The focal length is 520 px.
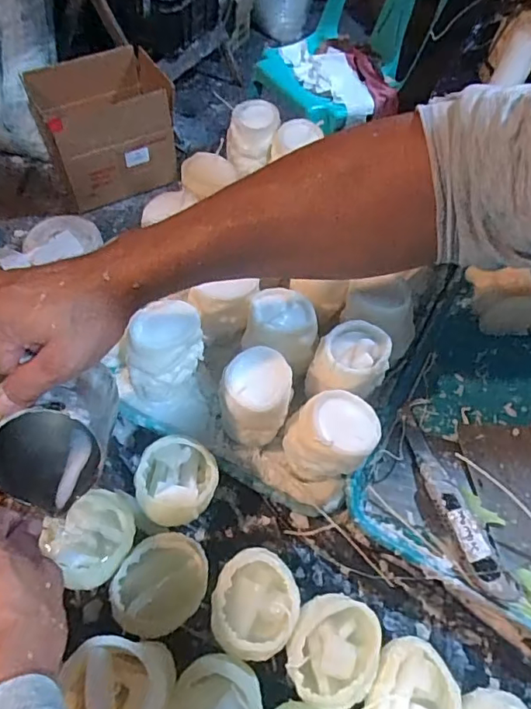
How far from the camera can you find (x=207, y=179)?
1.904 ft

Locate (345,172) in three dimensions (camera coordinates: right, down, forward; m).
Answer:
(0.047, -0.108, 0.308)

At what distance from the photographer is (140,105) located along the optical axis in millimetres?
1422

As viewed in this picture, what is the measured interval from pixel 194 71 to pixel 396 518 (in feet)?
5.964

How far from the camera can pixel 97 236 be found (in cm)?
149.8

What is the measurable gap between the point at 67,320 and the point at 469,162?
10.12 inches

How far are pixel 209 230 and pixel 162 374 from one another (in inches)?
7.66

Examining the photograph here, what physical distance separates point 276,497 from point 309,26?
237.8 cm

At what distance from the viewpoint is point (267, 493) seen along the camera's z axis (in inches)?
19.62

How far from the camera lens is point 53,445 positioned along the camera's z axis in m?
0.439

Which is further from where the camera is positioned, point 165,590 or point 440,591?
point 440,591

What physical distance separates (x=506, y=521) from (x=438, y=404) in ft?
0.435

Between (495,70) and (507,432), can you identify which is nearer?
(507,432)

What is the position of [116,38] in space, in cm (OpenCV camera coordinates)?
(-44.6, -94.7, 155.3)

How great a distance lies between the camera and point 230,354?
23.05 inches

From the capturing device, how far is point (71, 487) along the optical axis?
395mm

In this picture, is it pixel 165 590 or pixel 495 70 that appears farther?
pixel 495 70

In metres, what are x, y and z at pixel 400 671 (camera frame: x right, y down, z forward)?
(0.100, 0.235, 0.388)

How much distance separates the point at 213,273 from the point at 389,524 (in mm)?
302

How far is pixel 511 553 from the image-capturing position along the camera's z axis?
0.484 m

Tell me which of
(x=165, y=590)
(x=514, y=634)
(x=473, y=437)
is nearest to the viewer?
(x=165, y=590)

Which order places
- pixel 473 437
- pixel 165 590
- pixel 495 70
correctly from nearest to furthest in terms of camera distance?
pixel 165 590, pixel 473 437, pixel 495 70

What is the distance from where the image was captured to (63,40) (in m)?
1.616
